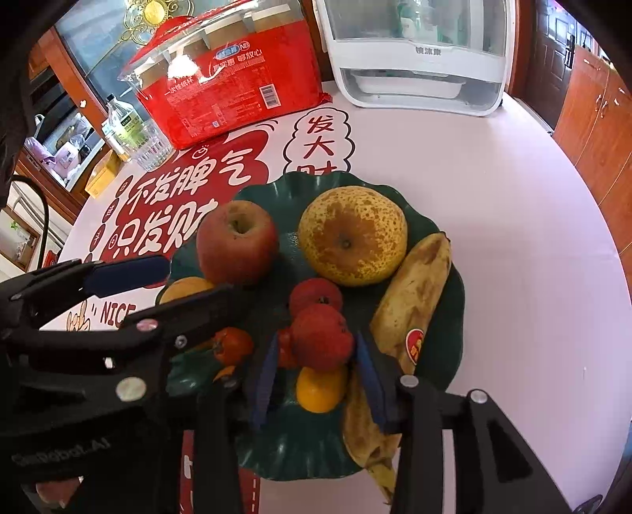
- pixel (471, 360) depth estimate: 14cm.
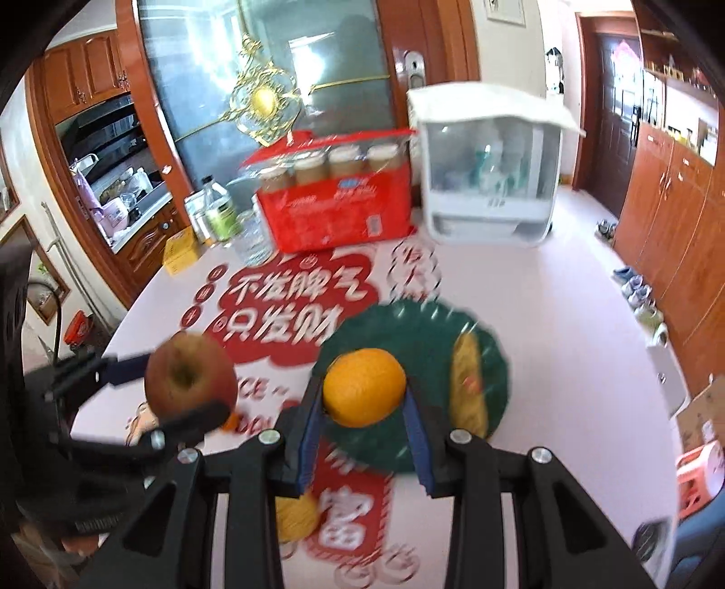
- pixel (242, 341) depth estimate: 42cm.
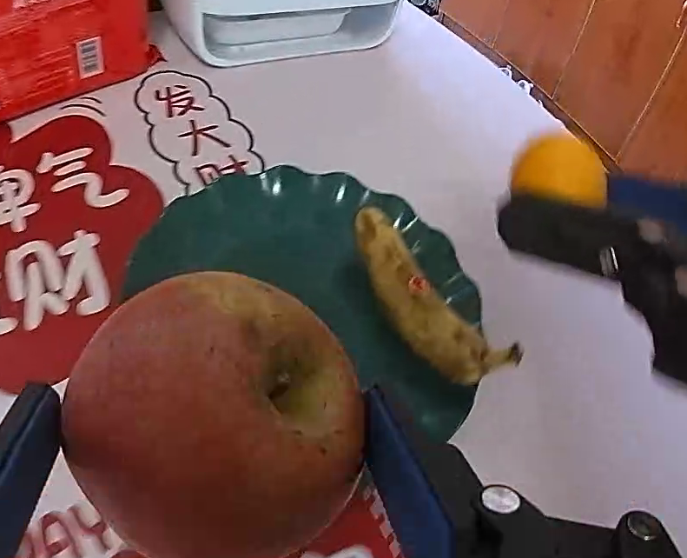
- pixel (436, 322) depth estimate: 33cm.
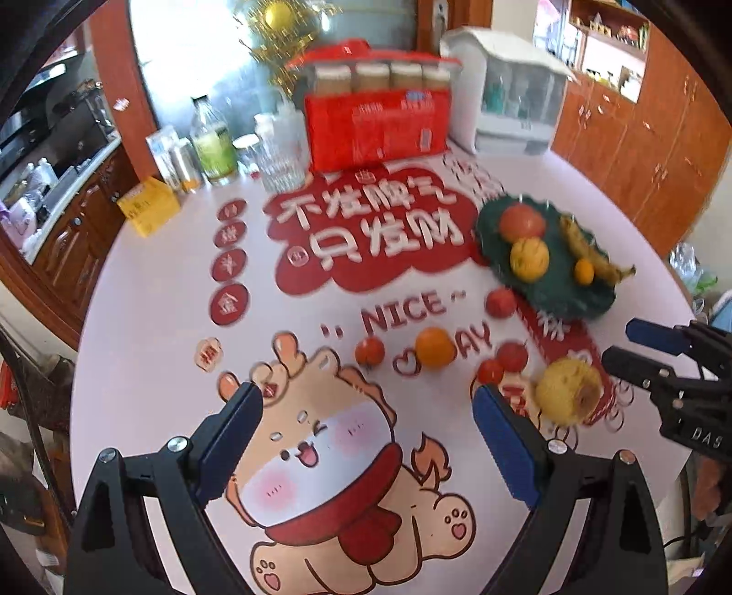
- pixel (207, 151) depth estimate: 40cm.
